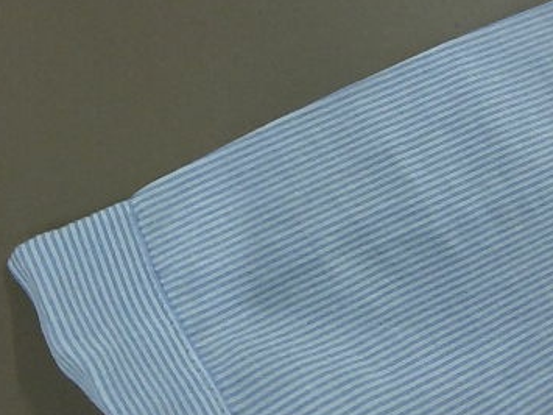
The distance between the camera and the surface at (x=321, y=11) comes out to 0.258 m.
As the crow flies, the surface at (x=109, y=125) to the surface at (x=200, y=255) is 0.052 m.
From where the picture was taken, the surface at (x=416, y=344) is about 0.236 m away.
